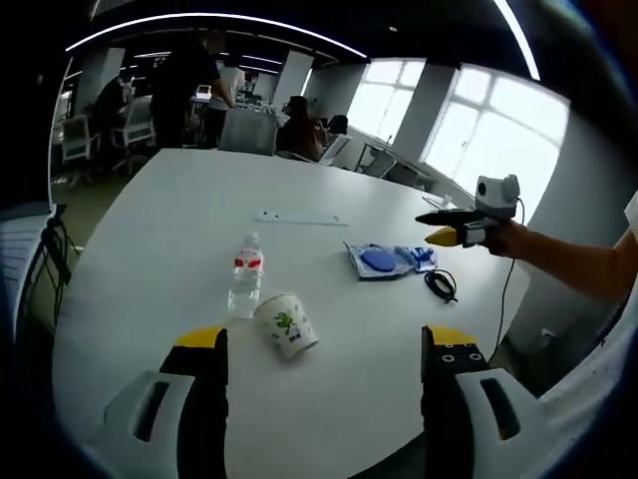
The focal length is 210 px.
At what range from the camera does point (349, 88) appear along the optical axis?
413.4cm

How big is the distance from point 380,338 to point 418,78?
3.93 metres

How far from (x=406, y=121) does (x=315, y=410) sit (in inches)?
141.99

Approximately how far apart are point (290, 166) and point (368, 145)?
8.398 feet

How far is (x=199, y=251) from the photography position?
1.234 feet

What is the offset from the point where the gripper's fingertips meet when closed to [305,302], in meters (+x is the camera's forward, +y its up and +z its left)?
(0.250, -0.069, 0.033)

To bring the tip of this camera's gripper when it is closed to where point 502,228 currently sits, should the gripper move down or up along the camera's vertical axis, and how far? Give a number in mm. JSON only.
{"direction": "up", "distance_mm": 68}

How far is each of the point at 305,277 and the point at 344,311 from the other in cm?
10.6

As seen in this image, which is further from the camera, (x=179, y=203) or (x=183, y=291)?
(x=179, y=203)

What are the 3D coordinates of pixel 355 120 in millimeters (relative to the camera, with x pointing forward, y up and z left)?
(4011, 2552, -666)

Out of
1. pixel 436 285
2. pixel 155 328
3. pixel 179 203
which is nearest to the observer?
pixel 155 328

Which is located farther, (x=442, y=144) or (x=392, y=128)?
(x=392, y=128)

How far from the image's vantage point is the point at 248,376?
0.751 ft

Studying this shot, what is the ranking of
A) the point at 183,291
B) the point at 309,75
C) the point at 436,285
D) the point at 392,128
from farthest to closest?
the point at 309,75 > the point at 392,128 > the point at 436,285 > the point at 183,291

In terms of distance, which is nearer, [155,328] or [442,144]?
[155,328]

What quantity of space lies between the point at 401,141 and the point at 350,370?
3415mm

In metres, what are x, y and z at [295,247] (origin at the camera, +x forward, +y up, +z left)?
(0.497, -0.023, 0.069)

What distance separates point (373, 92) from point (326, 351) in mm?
4642

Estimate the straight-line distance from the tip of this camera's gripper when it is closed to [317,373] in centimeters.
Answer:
20.8

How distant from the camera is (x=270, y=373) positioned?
0.800ft

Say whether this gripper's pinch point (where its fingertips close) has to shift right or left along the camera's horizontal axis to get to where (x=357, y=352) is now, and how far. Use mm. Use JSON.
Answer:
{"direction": "right", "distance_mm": 58}

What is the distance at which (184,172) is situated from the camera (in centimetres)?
61.6

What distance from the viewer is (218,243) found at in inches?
16.30

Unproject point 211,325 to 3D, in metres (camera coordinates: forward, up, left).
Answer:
(0.268, -0.134, 0.173)

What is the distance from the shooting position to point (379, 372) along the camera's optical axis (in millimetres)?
292

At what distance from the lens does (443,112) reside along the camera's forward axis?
225.8 centimetres

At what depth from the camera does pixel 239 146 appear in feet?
4.87
